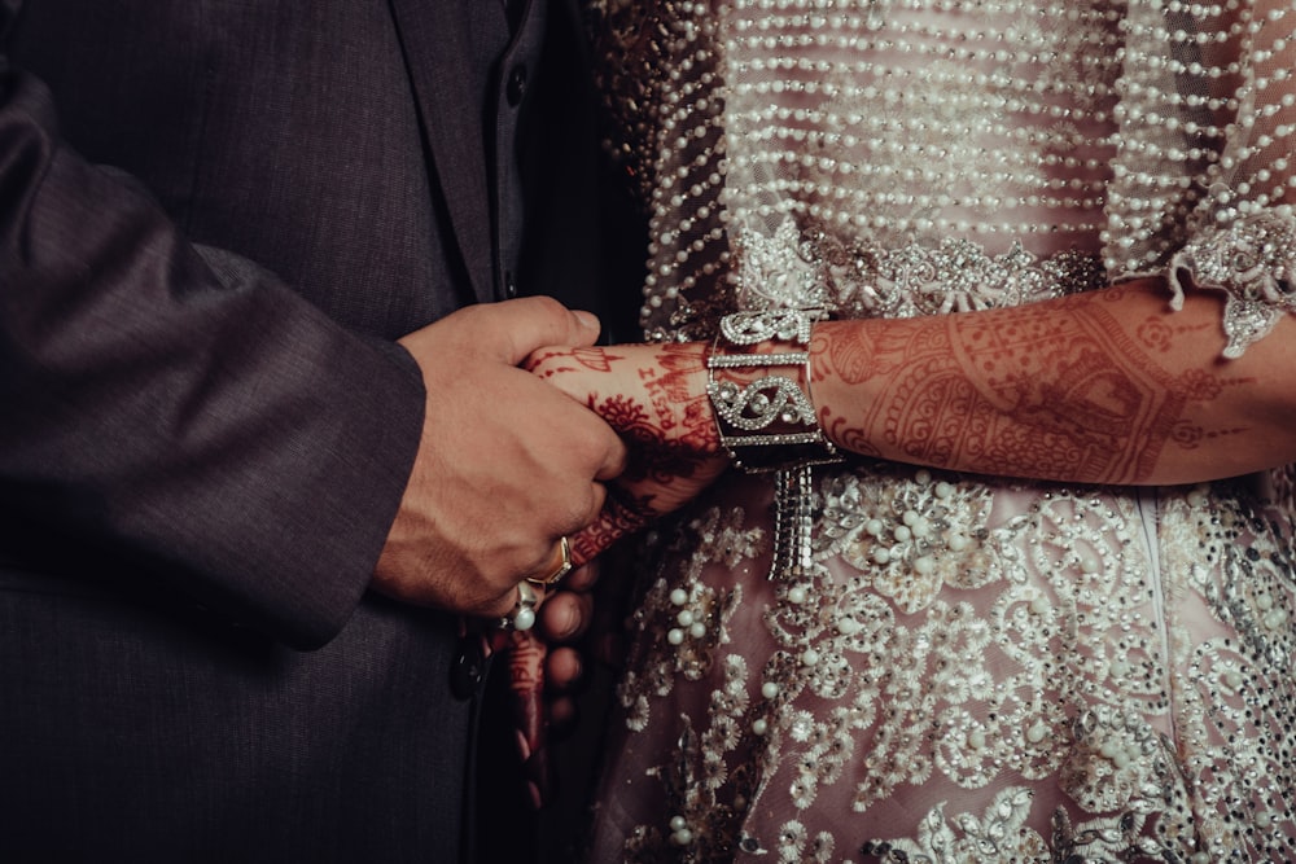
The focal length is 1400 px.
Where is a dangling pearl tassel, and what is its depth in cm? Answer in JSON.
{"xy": [792, 522], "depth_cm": 56.3}
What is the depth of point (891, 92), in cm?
55.2
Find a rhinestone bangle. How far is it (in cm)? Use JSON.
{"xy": [767, 398], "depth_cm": 54.8}
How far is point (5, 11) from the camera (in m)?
0.521
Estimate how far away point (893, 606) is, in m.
0.541
